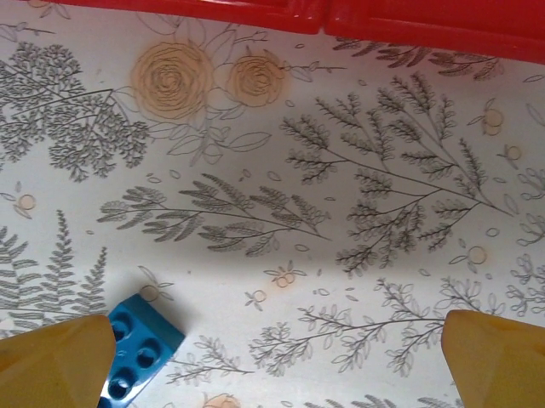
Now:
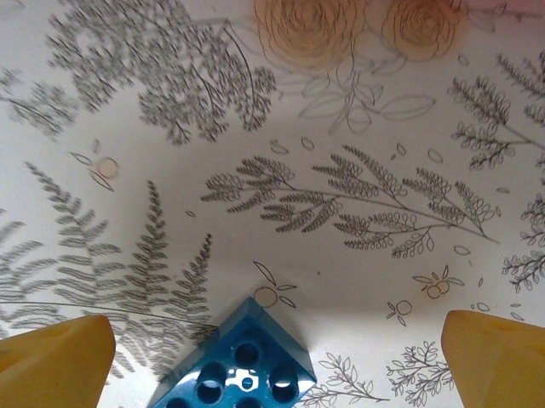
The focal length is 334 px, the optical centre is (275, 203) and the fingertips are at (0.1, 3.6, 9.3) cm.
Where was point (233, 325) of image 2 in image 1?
[112, 312]
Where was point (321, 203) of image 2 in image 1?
[188, 218]
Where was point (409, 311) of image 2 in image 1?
[263, 298]
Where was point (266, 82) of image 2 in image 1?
[141, 131]
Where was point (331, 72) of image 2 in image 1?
[190, 120]
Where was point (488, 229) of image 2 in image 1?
[321, 230]
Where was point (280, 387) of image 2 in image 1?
[145, 358]
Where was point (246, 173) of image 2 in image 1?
[130, 199]
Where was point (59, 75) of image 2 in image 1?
out of view
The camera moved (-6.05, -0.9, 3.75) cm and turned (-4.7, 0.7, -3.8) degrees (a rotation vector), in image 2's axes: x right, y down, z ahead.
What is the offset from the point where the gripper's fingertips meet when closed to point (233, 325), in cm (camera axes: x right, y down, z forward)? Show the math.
Match in image 1: (112, 312)
Lens distortion: small
With the camera's turn undone = (112, 312) rotated by (4.7, -0.7, 3.8) degrees = (105, 272)
Disparity in x = 105 - 233 = -128 px
Pixels from centre = 105 - 275 = -170 px
Depth = (focal length * move right - pixels from centre * move ahead) / disparity = (334 * (-6.05) - (-170) * 3.75) / (-128) = (-2020.7 - (-637.5)) / (-128) = -1383.2 / (-128) = 10.8 cm
Right of the camera = (x - centre x) * depth / focal length = (233 - 275) * 10.8 / 334 = -1.4 cm
Down from the camera = (y - centre y) * depth / focal length = (325 - 203) * 10.8 / 334 = 3.9 cm
Offset = (right, down, depth) - fingertips = (-1.4, 3.9, 10.8) - (0.1, 3.6, 9.3) = (-1.5, 0.3, 1.5) cm
Between the fingers? maybe
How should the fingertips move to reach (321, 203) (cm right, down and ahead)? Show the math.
Match in image 1: (188, 218)
Lens distortion: small
With the camera's turn undone = (188, 218) rotated by (4.7, -0.7, 3.8) degrees = (184, 185)
Disparity in x = 184 - 321 = -137 px
Pixels from centre = 184 - 275 = -91 px
Depth = (focal length * move right - pixels from centre * move ahead) / disparity = (334 * (-6.05) - (-91) * 3.75) / (-137) = (-2020.7 - (-341.25)) / (-137) = -1679.45 / (-137) = 12.3 cm
Right of the camera = (x - centre x) * depth / focal length = (321 - 275) * 12.3 / 334 = 1.7 cm
Down from the camera = (y - centre y) * depth / focal length = (203 - 203) * 12.3 / 334 = 0.0 cm
Offset = (right, down, depth) - fingertips = (1.7, 0.0, 12.3) - (0.1, 3.6, 9.3) = (1.6, -3.6, 3.0) cm
Between the fingers? no
